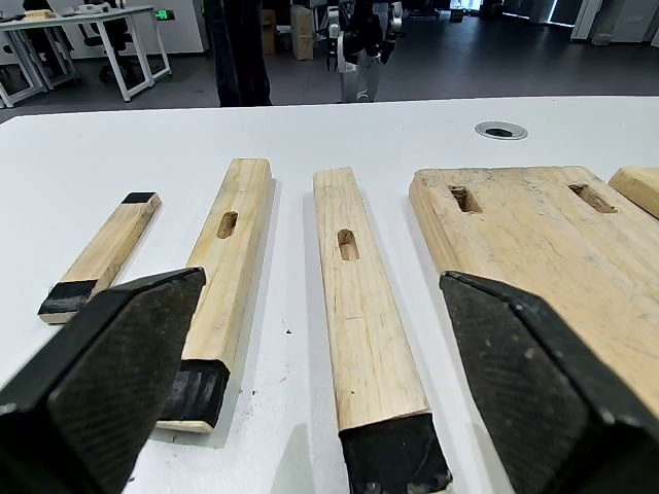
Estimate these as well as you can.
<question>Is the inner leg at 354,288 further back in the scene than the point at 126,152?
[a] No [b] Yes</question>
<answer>a</answer>
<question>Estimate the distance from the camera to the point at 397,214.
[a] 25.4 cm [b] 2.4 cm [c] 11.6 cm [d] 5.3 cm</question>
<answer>a</answer>
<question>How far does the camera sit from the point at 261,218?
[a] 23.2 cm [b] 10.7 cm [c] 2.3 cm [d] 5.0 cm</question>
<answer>a</answer>
